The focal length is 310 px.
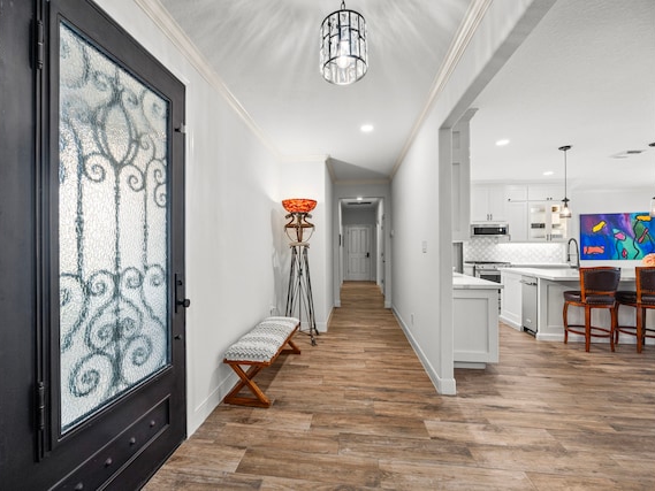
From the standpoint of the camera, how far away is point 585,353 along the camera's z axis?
3.58m

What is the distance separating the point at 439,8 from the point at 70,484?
2751 mm

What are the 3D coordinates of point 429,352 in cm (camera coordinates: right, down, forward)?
(96, 101, 296)

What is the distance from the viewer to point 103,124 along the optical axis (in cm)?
134

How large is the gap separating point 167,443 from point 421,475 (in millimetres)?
1414

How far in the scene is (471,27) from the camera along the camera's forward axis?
1796mm

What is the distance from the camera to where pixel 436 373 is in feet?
8.84

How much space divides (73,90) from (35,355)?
39.3 inches

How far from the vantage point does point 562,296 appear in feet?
13.3

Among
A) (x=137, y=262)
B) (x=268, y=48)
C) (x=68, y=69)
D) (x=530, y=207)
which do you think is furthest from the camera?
(x=530, y=207)

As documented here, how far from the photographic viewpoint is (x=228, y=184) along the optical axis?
8.53 ft

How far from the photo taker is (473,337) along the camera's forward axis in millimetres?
3036

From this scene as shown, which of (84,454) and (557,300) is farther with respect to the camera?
(557,300)

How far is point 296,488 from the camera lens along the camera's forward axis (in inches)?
61.4

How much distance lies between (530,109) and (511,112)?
5.9 inches

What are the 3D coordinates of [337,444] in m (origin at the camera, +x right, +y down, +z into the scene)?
(0.06, 1.22, 1.91)

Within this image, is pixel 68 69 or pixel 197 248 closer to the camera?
pixel 68 69

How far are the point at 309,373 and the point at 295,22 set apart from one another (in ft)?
9.11

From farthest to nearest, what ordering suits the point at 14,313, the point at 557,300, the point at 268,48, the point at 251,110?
the point at 557,300, the point at 251,110, the point at 268,48, the point at 14,313

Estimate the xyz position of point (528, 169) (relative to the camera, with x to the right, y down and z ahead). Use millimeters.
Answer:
(3370, -1273, 5335)

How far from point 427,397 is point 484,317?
1000mm

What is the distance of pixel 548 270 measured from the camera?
465 centimetres

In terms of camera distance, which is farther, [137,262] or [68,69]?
[137,262]
